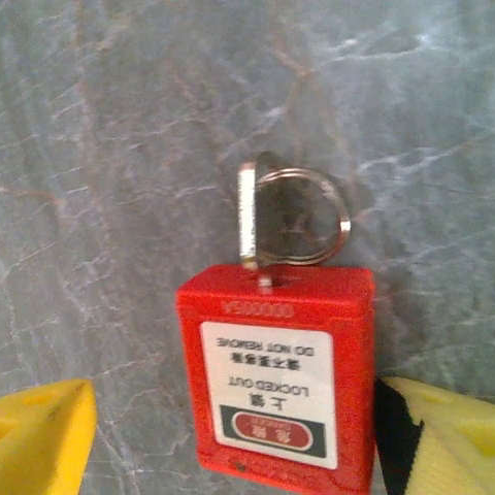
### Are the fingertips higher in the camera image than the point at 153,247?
No.

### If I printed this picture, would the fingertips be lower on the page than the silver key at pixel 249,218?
Yes.

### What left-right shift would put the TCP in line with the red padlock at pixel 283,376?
1 cm to the right.

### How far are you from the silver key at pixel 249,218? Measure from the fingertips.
Around 4 cm.

